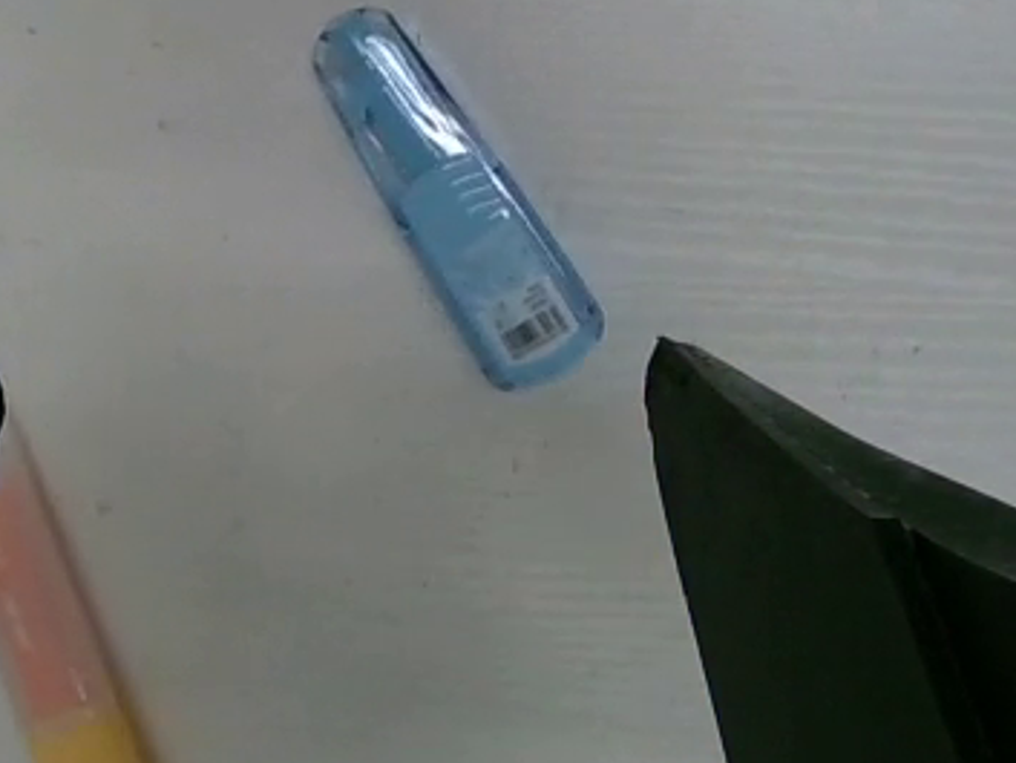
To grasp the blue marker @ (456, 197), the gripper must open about 0.025 meters.
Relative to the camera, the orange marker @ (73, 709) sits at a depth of 0.264 meters.
